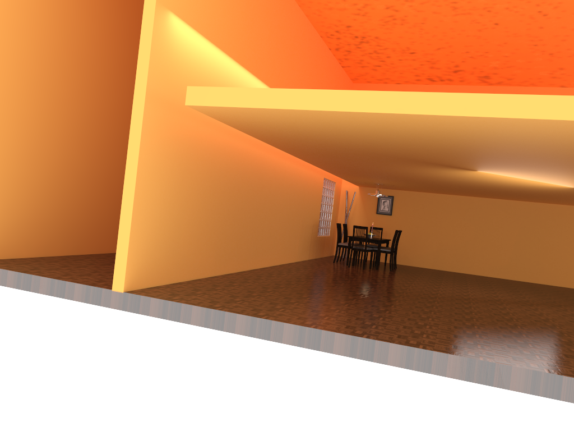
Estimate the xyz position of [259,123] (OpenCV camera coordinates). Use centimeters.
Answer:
(-27, -90, 486)

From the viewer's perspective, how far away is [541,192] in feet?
27.8

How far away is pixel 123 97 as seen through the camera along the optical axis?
726 cm

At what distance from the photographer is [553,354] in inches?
154

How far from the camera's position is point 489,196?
409 inches

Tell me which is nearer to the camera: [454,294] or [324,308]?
[324,308]

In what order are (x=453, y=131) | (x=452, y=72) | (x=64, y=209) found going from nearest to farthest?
1. (x=453, y=131)
2. (x=64, y=209)
3. (x=452, y=72)

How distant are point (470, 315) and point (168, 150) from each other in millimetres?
3639

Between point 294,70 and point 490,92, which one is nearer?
point 294,70

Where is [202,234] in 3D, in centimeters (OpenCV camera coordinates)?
(-98, 22, 576)

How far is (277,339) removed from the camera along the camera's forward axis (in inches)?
157

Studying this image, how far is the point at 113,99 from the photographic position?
23.2 ft

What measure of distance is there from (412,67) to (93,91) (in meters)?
6.50

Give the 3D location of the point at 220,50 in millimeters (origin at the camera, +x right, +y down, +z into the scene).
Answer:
(-762, -1894, 5705)

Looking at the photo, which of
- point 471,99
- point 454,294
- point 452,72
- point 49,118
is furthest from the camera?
point 452,72

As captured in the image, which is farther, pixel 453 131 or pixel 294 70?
pixel 294 70

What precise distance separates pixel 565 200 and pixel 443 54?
3.55 m

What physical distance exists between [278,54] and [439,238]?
6.03 metres

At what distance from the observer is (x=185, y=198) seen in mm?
5327

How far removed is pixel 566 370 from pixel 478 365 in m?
0.60

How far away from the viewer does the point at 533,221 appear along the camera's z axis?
1064 cm

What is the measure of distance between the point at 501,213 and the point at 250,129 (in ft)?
24.9

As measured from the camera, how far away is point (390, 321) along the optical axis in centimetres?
455
